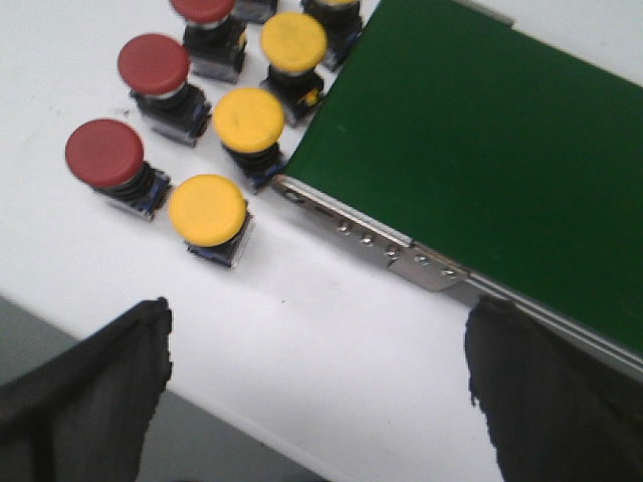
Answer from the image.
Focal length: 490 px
Q1. Where along the depth axis is point (459, 241), counting from the camera? (in inches) Tell me briefly.
A1. The depth of point (459, 241) is 10.2 inches.

Q2. Is point (111, 228) or point (431, 152) the nearer one? Tell me briefly.
A2. Of point (111, 228) and point (431, 152), the lower depth value goes to point (431, 152).

Q3. farther from camera: point (5, 256) or point (154, 324)? Tell me briefly.
A3. Of point (5, 256) and point (154, 324), the one with the larger depth is point (5, 256).

